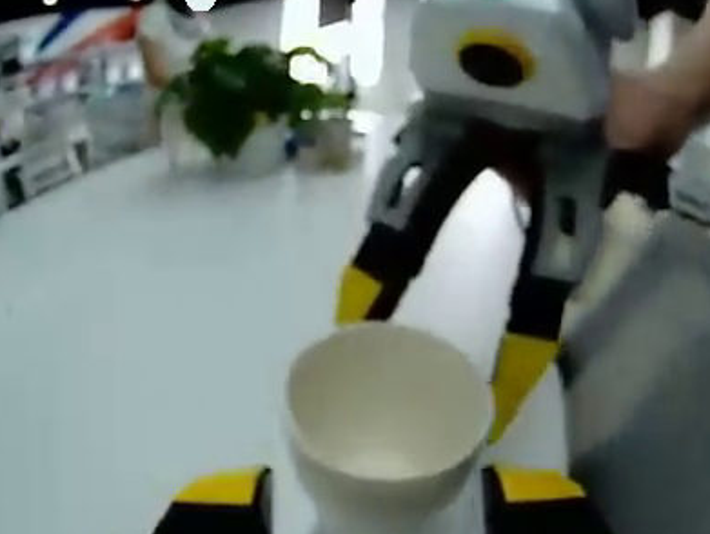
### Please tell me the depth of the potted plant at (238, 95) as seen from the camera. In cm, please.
It's 64.5cm away.

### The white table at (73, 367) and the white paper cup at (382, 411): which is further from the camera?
the white table

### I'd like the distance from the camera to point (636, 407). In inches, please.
8.6in, roughly.

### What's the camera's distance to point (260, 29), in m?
I'd say 4.642m.

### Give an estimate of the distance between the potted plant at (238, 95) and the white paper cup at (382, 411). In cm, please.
That's roughly 66.6cm.

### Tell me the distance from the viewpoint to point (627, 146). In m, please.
Roughly 0.134m from the viewpoint.

